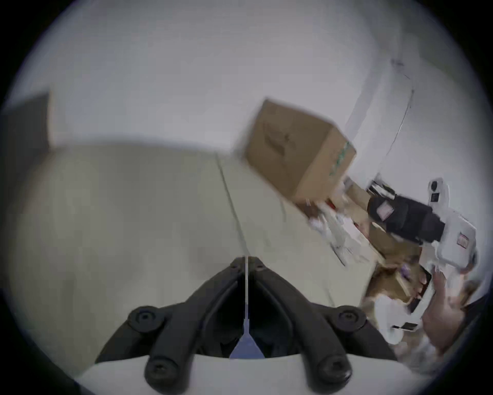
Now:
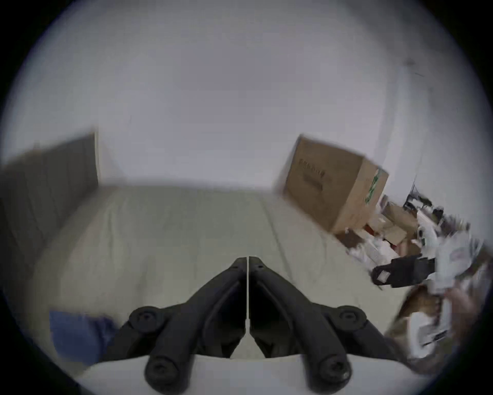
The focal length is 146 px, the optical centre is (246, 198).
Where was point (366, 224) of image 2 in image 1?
[328, 199]
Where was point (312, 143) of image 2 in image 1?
[278, 106]
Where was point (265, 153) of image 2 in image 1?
[226, 113]
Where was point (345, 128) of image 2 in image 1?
[317, 101]
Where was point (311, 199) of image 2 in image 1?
[271, 165]
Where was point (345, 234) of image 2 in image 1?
[306, 206]
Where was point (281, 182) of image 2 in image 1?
[241, 146]
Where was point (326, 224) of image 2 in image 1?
[286, 190]
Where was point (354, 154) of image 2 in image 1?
[323, 121]
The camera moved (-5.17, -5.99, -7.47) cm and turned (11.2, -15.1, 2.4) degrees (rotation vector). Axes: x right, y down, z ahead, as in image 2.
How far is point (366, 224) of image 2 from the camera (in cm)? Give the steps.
Same point in image 1: (328, 199)
Lens distortion: too large to triangulate
Estimated depth ≈ 95.2 cm
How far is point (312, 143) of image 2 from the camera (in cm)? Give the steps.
Same point in image 1: (278, 106)
Lens distortion: too large to triangulate
Estimated depth ≈ 97.3 cm
